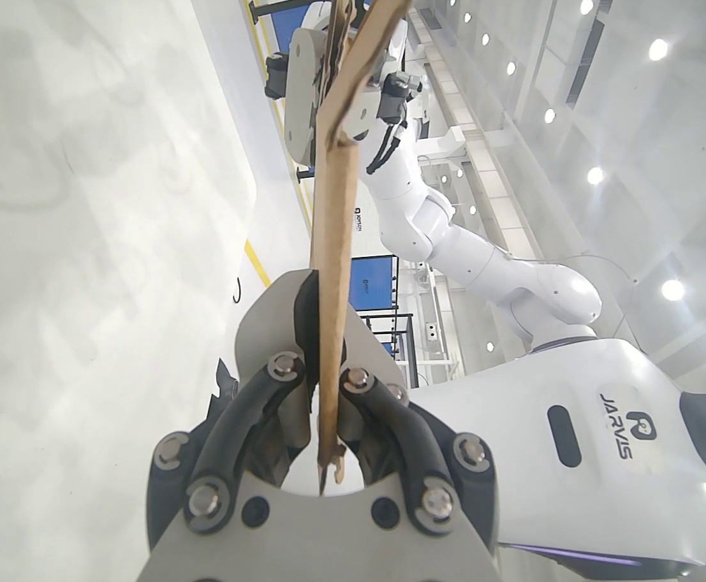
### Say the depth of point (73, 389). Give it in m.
0.199 m

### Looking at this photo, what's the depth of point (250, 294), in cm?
196.5 cm

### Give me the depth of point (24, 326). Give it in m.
0.167 m

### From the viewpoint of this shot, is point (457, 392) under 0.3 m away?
no

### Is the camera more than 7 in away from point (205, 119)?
yes

